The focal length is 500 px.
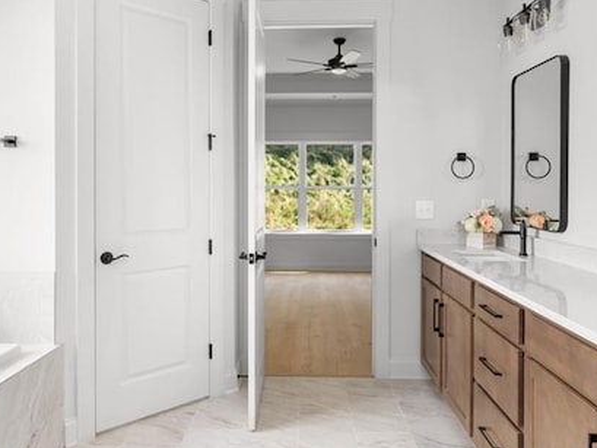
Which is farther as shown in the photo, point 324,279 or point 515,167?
point 324,279

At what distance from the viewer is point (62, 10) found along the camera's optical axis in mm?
2318

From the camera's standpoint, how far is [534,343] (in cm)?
167

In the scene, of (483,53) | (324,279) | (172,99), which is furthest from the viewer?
(324,279)

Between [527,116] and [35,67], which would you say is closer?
[35,67]

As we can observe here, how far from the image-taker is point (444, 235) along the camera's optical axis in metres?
3.32

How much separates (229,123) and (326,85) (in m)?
4.00

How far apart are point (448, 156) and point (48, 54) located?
2422mm

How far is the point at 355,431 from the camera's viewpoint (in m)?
2.63

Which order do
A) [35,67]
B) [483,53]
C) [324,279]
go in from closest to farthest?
1. [35,67]
2. [483,53]
3. [324,279]

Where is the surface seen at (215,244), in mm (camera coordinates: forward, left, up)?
(2966, 496, -117)

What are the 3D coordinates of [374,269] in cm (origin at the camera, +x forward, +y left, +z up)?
(338, -51, -30)

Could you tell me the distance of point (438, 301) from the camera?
2.86 m

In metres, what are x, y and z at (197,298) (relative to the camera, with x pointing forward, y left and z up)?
(2.92, 0.59, -0.43)

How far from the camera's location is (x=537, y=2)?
2.57 meters

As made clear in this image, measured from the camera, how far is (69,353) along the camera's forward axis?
245 cm

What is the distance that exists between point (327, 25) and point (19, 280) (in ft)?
7.91

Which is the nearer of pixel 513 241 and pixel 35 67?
pixel 35 67

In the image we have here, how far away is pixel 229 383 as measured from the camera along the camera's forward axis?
3.12m

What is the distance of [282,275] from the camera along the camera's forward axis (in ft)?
24.0

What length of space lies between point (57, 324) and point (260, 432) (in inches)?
44.8

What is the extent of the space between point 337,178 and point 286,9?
14.3 ft

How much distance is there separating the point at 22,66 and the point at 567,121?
2.64 m
